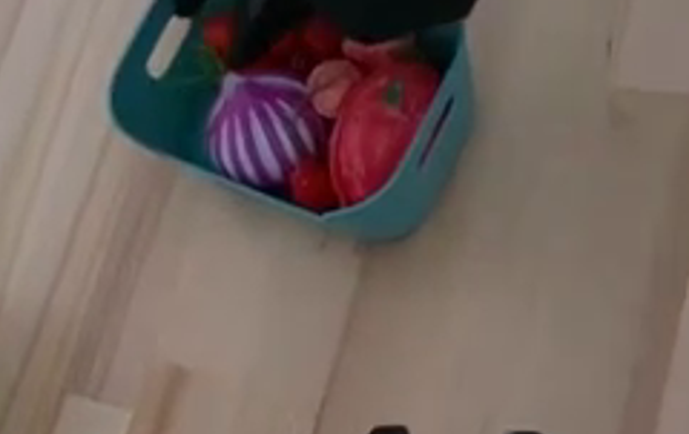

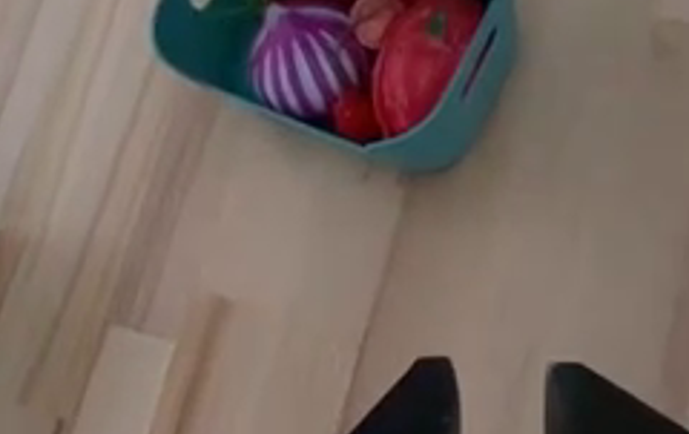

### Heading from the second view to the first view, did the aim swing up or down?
Up

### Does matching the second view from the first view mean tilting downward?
Yes

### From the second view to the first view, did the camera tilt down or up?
Up

